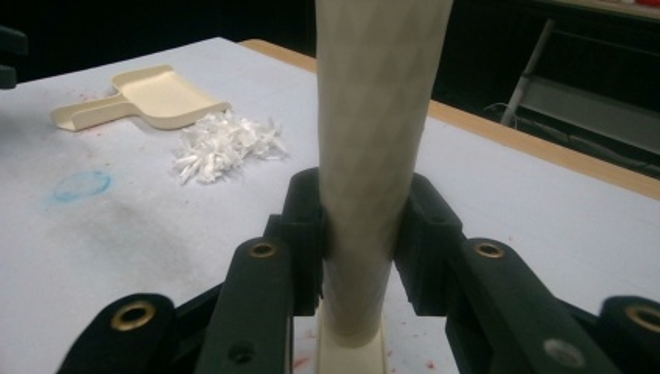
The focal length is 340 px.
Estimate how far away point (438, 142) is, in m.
0.44
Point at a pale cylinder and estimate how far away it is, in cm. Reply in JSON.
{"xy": [382, 35], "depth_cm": 5.6}
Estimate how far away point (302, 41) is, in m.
1.66
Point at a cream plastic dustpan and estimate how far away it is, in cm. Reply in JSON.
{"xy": [156, 97], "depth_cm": 48.6}
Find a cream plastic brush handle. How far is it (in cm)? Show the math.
Location: (81, 116)
Edges: (56, 122), (132, 103)
Size in the image = sqrt((132 - 56)^2 + (122 - 103)^2) = 78 px
Physical size ≈ 9.3 cm
Distance from the camera = focal length * physical size / size in the image = 340 * 9.3 / 78 = 40.5 cm
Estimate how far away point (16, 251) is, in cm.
26.8
